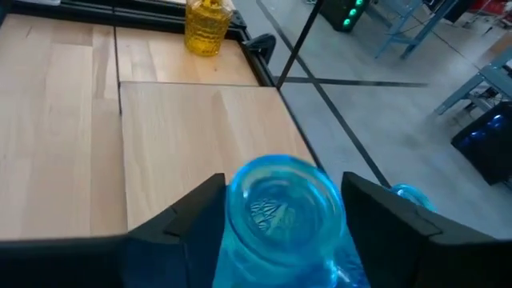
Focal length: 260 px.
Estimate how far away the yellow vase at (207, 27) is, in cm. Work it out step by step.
Real span ≈ 6.5 cm
Edges: (186, 27), (227, 28)
Span in pixels = √((227 − 186)² + (28 − 27)²) = 41 px
Distance = focal length × real span ÷ span in pixels = 260 × 6.5 ÷ 41 = 41.2 cm
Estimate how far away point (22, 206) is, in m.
0.218
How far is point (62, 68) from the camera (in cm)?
32.5
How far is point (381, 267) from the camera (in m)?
0.077
